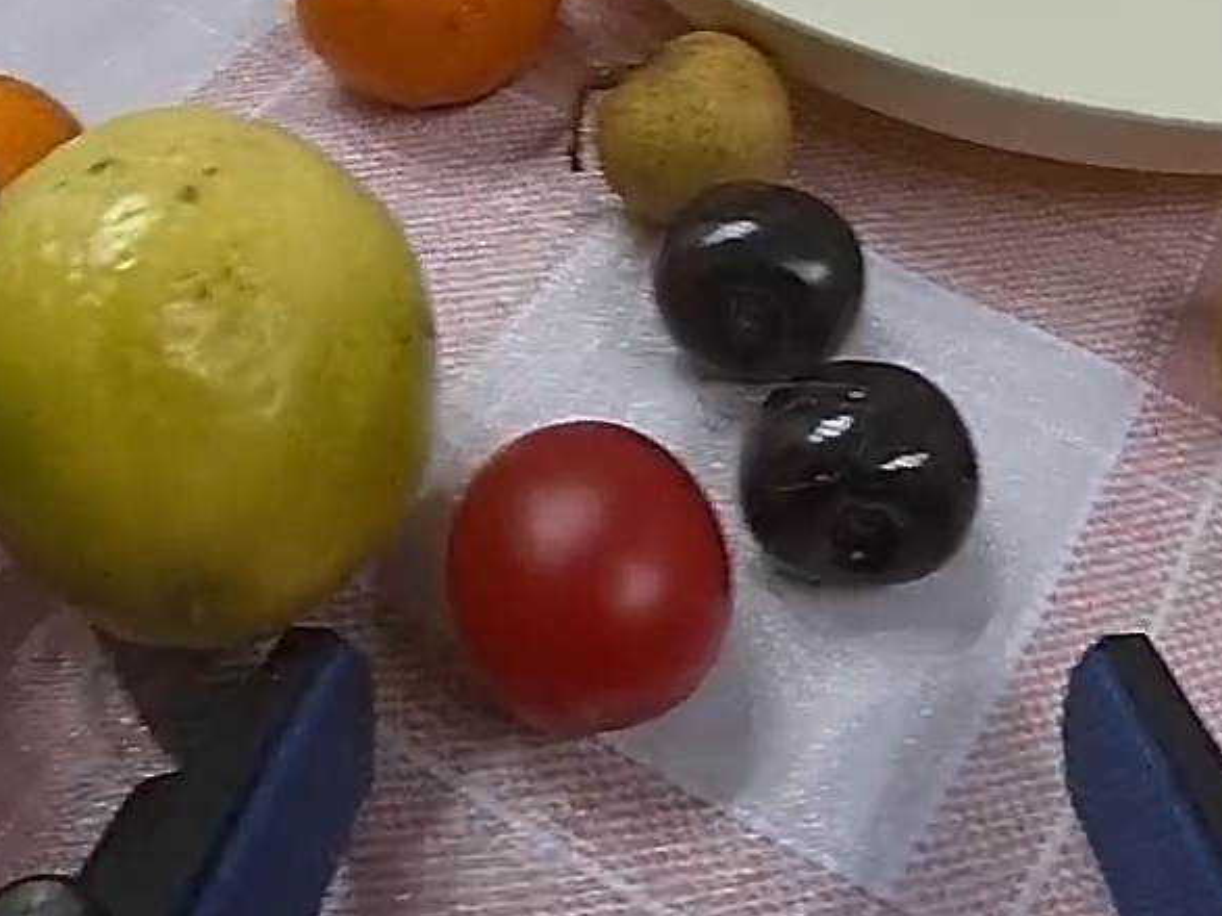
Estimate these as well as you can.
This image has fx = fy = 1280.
How far off is the big yellow fruit at column 192, row 373 from whoever took this picture (centimeters)? Answer in a sentence.
That's 10.1 cm.
Give a pixel on a red tomato, and its distance along the optical axis in centimeters.
column 586, row 567, 11.5 cm
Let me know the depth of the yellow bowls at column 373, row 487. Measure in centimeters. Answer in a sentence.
I can't find the yellow bowls in this picture.
What is the depth value of the cream plate at column 1073, row 132 (centimeters)? Tell me briefly.
Depth: 15.9 cm.
